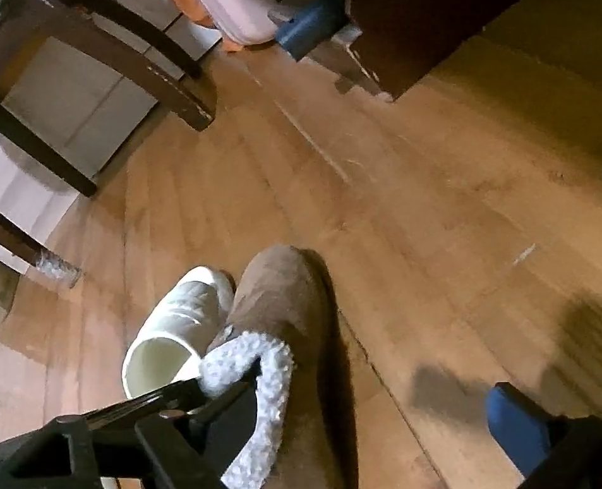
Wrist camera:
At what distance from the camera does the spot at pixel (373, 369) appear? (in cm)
28.2 cm
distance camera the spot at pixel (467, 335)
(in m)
0.251 m
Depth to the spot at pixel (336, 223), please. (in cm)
38.9 cm
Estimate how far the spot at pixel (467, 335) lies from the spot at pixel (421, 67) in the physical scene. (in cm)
28.5 cm
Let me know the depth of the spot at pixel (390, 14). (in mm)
385 mm
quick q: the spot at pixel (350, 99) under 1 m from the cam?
yes
